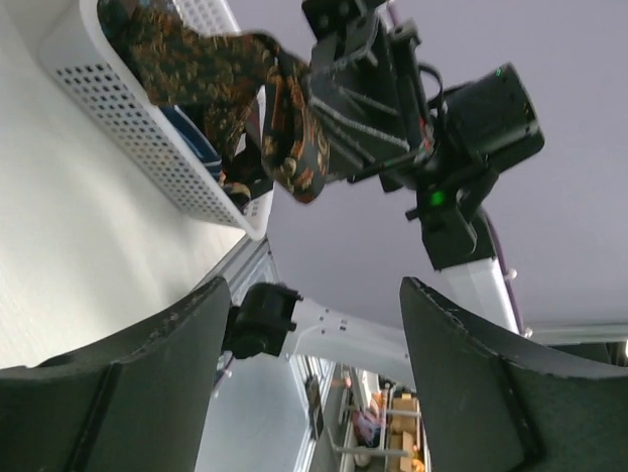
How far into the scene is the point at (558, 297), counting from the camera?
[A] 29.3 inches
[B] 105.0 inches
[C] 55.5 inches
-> A
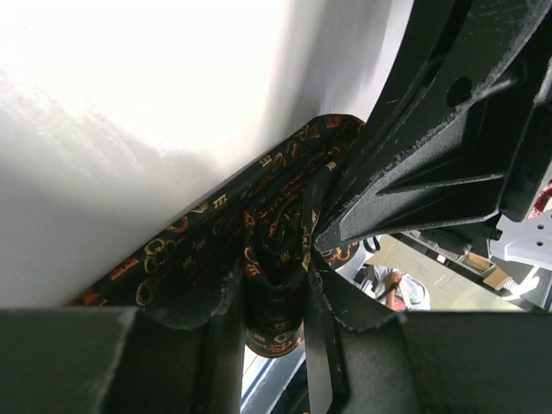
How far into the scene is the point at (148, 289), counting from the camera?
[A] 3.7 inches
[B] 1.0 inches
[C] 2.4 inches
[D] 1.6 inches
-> A
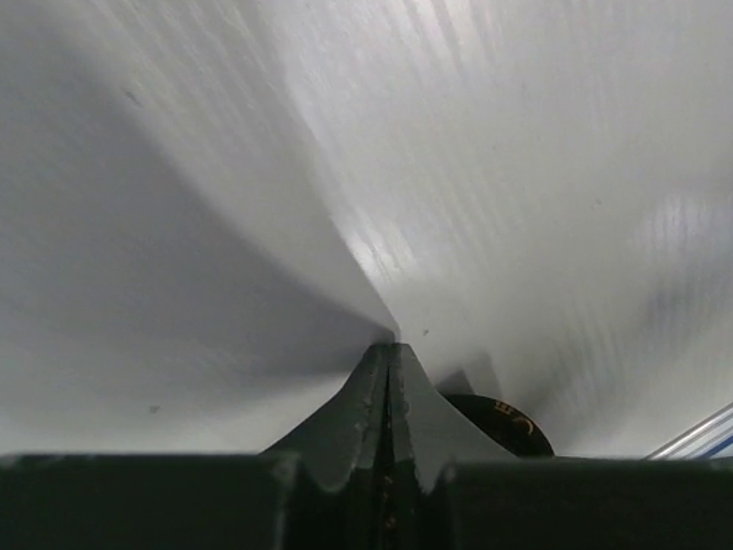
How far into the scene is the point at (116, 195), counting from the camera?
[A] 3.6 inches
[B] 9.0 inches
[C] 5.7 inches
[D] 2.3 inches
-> A
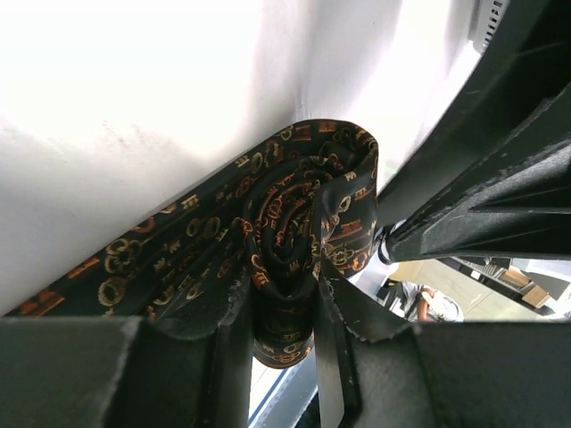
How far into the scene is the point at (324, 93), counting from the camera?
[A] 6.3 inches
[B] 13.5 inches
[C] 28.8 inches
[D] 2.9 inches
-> A
